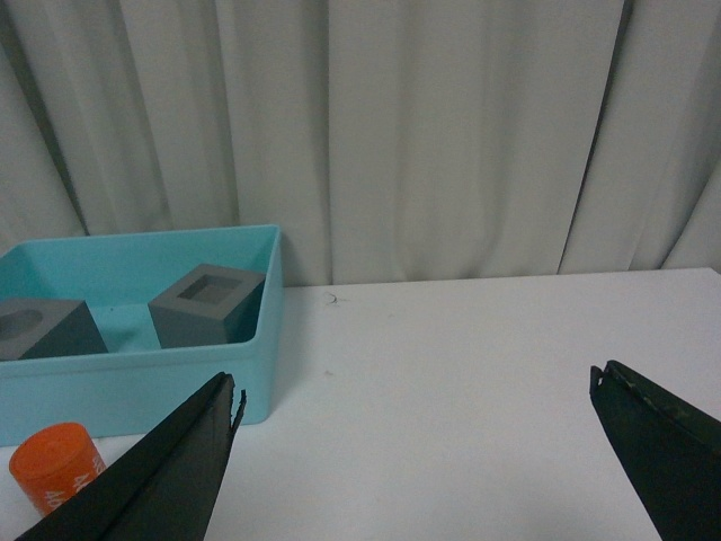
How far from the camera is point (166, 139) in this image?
49.8cm

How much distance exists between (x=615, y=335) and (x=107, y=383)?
1.735ft

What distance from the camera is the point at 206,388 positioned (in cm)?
9.1

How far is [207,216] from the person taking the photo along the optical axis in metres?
0.56

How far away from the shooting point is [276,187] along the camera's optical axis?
1.771ft

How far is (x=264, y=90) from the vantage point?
0.48 meters

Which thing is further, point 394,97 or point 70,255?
point 70,255

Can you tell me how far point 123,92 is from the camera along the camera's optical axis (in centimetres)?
48.0

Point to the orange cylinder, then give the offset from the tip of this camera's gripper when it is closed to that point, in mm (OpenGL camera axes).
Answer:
[56, 469], offset (-205, -103, -187)

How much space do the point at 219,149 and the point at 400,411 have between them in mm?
353

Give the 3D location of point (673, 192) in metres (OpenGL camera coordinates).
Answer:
(0.405, 0.109, -0.577)

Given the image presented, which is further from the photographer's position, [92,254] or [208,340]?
[92,254]

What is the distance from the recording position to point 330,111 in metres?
0.48

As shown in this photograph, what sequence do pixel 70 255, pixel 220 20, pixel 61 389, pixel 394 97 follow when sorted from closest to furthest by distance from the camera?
pixel 61 389 → pixel 220 20 → pixel 394 97 → pixel 70 255

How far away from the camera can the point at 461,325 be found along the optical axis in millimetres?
544

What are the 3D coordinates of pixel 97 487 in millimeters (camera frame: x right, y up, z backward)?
(-40, -32, -67)

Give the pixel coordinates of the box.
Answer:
[135, 382]

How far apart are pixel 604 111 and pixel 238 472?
0.53 metres

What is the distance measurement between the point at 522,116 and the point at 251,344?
38.4cm
